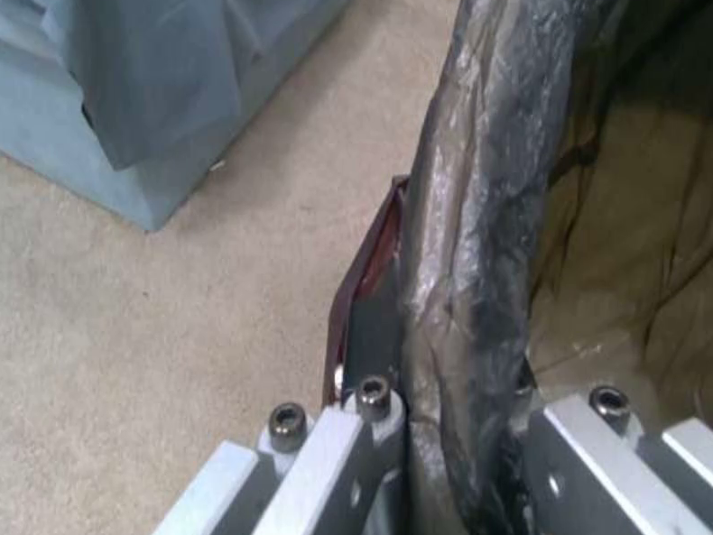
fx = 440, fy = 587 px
Tell me how far into the scene point column 292, row 173 sits, measured from the camera.
Maybe 63.2 cm.
point column 97, row 115 further from lens than point column 265, row 182
no
Which has the larger distance to the camera, point column 89, row 65 or point column 114, row 328?
Point column 114, row 328.
